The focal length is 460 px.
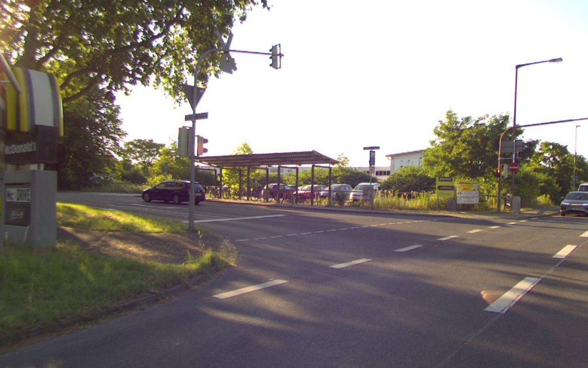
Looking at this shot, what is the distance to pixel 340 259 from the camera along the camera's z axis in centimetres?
980

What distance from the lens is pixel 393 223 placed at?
60.8 feet

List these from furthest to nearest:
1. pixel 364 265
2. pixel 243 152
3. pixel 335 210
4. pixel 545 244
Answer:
1. pixel 243 152
2. pixel 335 210
3. pixel 545 244
4. pixel 364 265

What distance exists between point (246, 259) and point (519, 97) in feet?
93.8

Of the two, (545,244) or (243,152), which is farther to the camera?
(243,152)

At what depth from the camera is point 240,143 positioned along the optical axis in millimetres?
41364

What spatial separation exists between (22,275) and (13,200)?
12.4 feet

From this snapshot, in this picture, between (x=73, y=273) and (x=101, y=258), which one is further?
(x=101, y=258)

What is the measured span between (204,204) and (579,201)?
80.5 feet

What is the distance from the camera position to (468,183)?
29576mm

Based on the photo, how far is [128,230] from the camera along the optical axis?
12897 millimetres

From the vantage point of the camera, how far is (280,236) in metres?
13.9

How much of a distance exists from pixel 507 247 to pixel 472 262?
285cm

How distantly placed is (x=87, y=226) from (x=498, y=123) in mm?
28296

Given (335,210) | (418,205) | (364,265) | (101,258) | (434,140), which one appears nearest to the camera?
(101,258)

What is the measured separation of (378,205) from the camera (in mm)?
29015

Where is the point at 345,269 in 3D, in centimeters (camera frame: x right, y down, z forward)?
(98, 155, 863)

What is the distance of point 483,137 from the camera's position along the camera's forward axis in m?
33.9

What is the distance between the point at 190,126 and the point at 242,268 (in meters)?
6.40

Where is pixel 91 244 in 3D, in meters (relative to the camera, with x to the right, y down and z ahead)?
(-4.44, 1.29, 10.31)

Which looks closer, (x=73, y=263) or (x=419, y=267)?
(x=73, y=263)

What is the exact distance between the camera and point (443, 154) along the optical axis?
107ft

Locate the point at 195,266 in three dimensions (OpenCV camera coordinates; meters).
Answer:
(-1.66, 1.35, 7.85)
